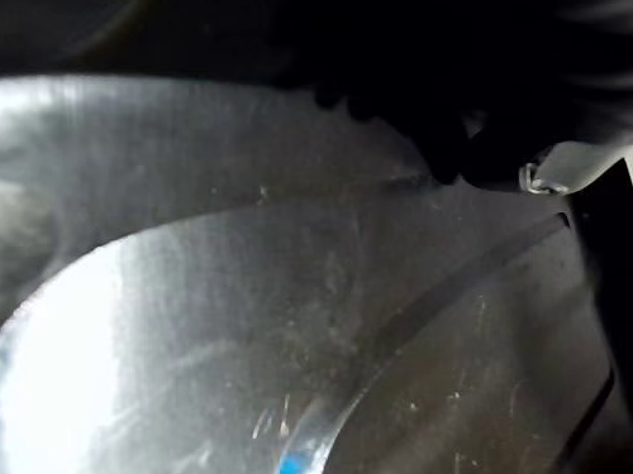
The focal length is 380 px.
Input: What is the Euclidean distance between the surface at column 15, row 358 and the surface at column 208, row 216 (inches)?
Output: Around 2.0 in.
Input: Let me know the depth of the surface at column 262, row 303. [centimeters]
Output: Close to 8.2 cm.
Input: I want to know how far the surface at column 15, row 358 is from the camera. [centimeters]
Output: I'd say 7.3 cm.
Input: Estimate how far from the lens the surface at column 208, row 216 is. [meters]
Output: That's 0.110 m.
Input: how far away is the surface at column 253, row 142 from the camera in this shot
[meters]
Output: Estimated at 0.122 m.
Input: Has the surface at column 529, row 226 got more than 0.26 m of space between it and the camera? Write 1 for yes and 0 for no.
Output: 0
